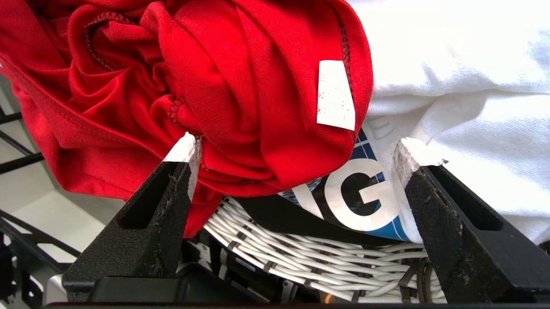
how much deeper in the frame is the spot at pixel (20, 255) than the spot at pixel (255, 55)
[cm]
30.1 centimetres.

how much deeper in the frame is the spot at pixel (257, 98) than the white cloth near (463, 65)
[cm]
3.0 centimetres.

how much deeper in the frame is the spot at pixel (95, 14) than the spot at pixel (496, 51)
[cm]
6.9 centimetres.

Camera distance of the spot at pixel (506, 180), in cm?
10.1 centimetres.

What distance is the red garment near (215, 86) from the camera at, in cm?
12.1 centimetres.

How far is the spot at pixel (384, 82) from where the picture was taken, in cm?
11.4 centimetres.

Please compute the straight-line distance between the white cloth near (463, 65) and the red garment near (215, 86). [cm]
9.3 centimetres.

